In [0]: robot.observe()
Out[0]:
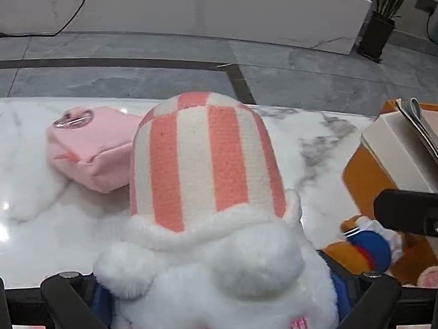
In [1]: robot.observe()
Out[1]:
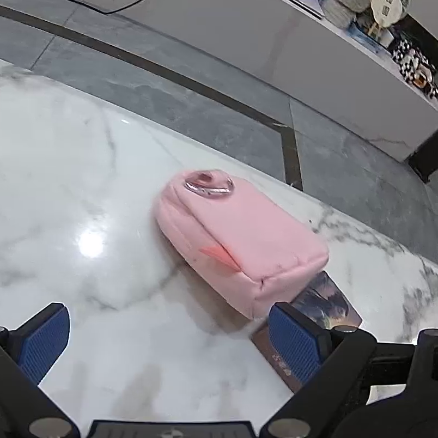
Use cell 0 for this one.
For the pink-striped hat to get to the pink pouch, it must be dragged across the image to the left.
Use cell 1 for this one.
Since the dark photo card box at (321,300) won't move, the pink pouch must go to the right in the image to meet it.
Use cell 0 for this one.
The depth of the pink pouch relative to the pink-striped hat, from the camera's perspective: farther.
